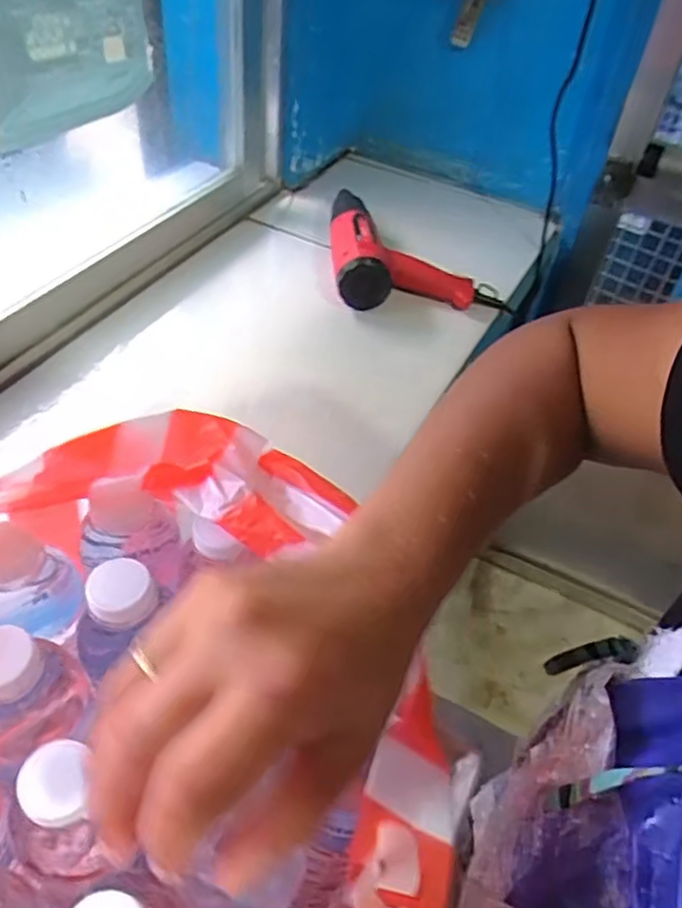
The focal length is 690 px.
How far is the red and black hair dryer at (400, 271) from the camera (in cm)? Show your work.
Edge pixels: (338, 191), (510, 311)
Physical size ≈ 28.9 cm
Size in pixels = √((510 - 338)² + (311 - 191)²) = 210 px
Depth = focal length × physical size / size in pixels = 690 × 28.9 / 210 = 95.0 cm
